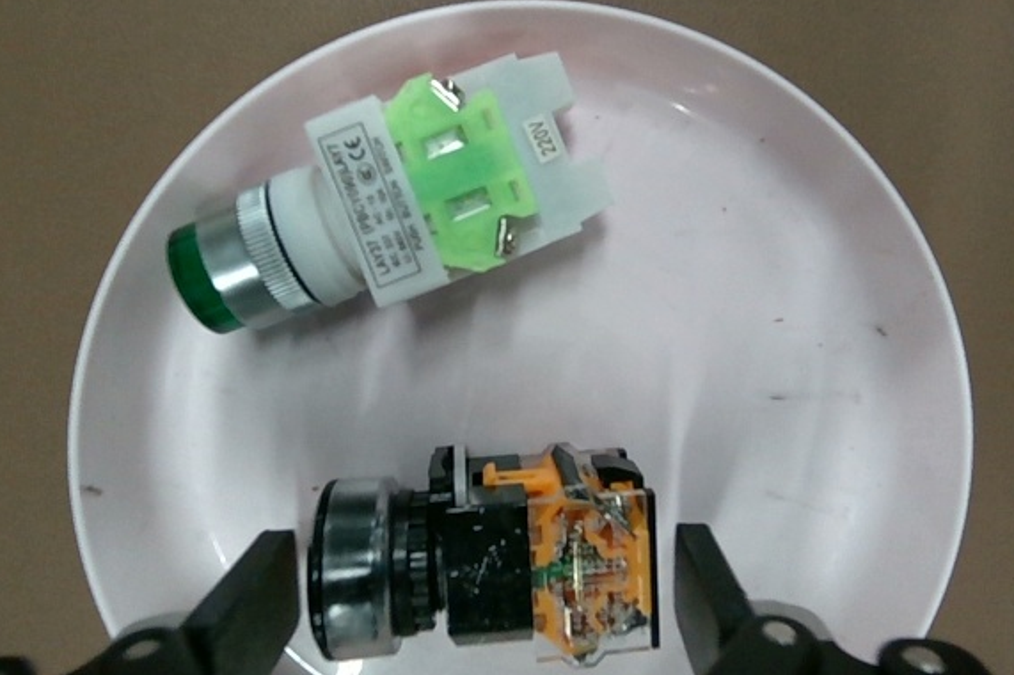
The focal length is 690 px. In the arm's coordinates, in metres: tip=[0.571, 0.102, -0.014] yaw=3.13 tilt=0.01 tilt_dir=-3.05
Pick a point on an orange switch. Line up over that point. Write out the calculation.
Orange switch: pixel (492, 563)
Where the gripper would land: (489, 546)
Error right in the picture ≈ 0.003 m
Error up in the picture ≈ 0.013 m, after correcting for the viewing angle (in raw pixels, the point is below the landing spot)
Picture right, in the arm's axes = (cos(yaw), sin(yaw)) = (cos(3.13), sin(3.13)) = (-1.000, 0.012)
Picture up, in the arm's axes = (-sin(yaw), cos(yaw)) = (-0.012, -1.000)
Move = error right × picture right + error up × picture up = 0.003 × (-1.000, 0.012) + 0.013 × (-0.012, -1.000) = (-0.003, -0.013) m
New position = tip + move = (0.571, 0.102) + (-0.003, -0.013) = (0.568, 0.089) m
Distance to move = √((-0.003)² + (-0.013)²) = 0.013 m
Already lined up (within 0.02 m)? 0.013 < 0.02, so yes
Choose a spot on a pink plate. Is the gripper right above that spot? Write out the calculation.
Pink plate: pixel (759, 297)
Where the gripper would land: (489, 546)
Error right in the picture ≈ 0.063 m
Error up in the picture ≈ 0.059 m
Picture right, in the arm's axes = (cos(yaw), sin(yaw)) = (cos(3.13), sin(3.13)) = (-1.000, 0.012)
Picture up, in the arm's axes = (-sin(yaw), cos(yaw)) = (-0.012, -1.000)
Move = error right × picture right + error up × picture up = 0.063 × (-1.000, 0.012) + 0.059 × (-0.012, -1.000) = (-0.064, -0.058) m
New position = tip + move = (0.571, 0.102) + (-0.064, -0.058) = (0.507, 0.044) m
Distance to move = √((-0.064)² + (-0.058)²) = 0.086 m
Lined up (within 0.02 m)? 0.086 ≥ 0.02, so no
